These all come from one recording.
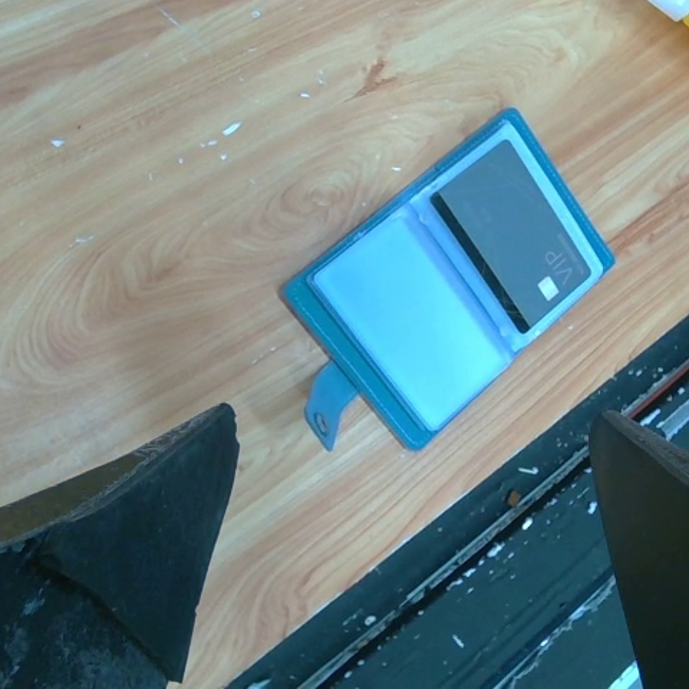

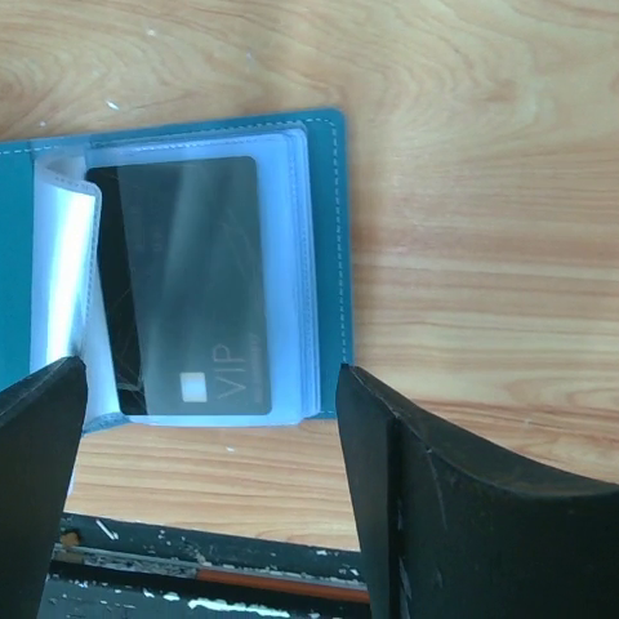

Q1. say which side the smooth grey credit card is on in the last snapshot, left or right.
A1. left

